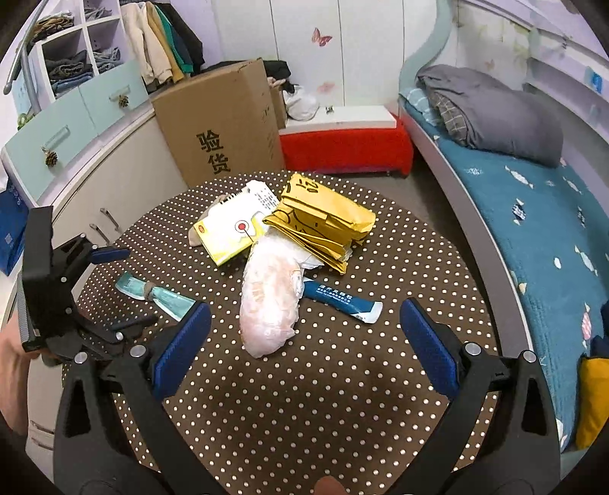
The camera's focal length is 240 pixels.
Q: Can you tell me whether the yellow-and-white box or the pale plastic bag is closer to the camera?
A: The pale plastic bag.
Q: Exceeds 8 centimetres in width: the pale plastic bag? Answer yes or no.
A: No.
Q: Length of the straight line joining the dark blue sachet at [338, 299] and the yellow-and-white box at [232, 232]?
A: 12.2 centimetres.
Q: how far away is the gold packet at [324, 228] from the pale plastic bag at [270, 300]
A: 8.0 centimetres.
